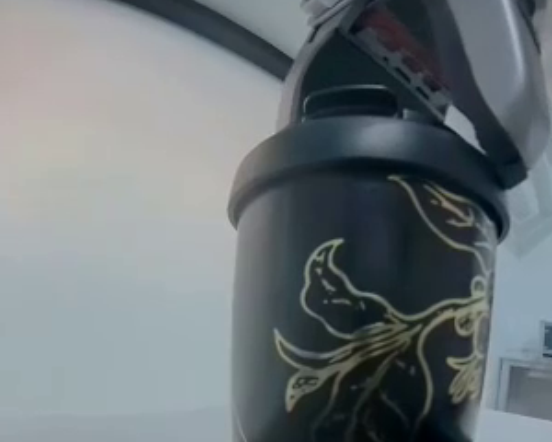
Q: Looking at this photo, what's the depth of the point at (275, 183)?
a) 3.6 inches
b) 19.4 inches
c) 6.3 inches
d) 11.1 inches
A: a)
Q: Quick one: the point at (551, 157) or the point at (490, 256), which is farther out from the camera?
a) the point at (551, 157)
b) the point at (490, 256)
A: a)
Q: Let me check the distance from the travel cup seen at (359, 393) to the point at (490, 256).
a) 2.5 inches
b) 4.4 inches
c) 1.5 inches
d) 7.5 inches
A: a)
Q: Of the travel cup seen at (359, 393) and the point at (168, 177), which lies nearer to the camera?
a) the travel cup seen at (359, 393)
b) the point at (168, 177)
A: a)
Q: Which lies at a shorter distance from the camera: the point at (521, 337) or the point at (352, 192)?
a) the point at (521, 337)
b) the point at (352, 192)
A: b)
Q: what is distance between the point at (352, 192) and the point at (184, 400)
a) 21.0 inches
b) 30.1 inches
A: b)
